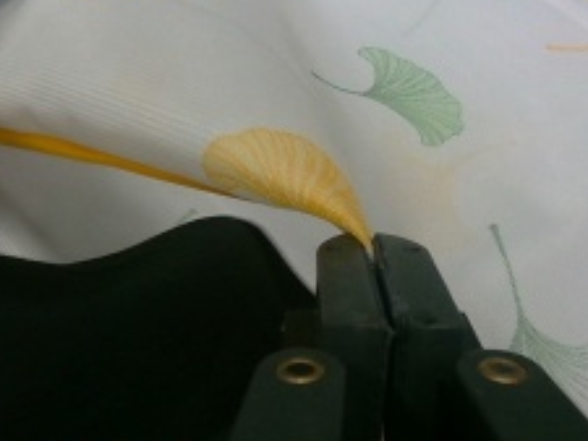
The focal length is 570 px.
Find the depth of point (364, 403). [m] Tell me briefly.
Approximately 0.078 m.
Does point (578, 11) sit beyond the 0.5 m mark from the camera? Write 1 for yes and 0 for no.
0
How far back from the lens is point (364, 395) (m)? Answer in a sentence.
Its depth is about 0.078 m.
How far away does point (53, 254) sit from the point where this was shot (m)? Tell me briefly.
Close to 0.189 m.
